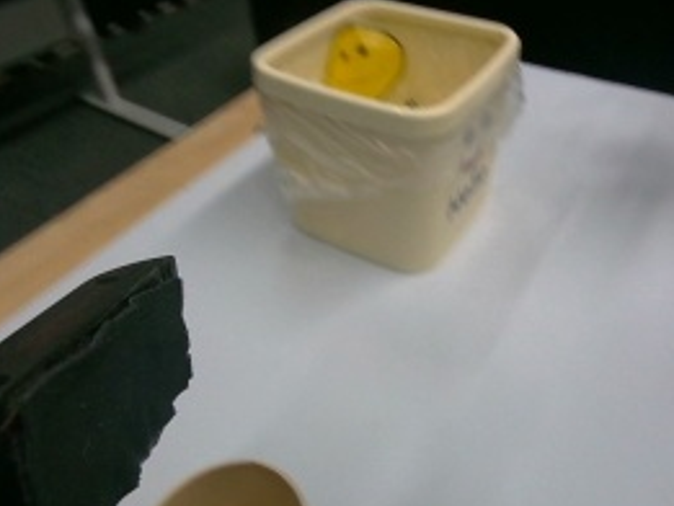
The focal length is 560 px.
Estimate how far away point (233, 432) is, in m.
0.355
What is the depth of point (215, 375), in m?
0.386
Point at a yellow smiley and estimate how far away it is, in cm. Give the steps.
Pixel: (365, 70)
Edges: (331, 53), (401, 70)
Apparent size = sqrt((401 - 331)^2 + (70 - 53)^2) = 72 px
Physical size ≈ 6.4 cm
Distance from the camera = focal length * physical size / apparent size = 560 * 6.4 / 72 = 49.8 cm
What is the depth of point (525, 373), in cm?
38.7
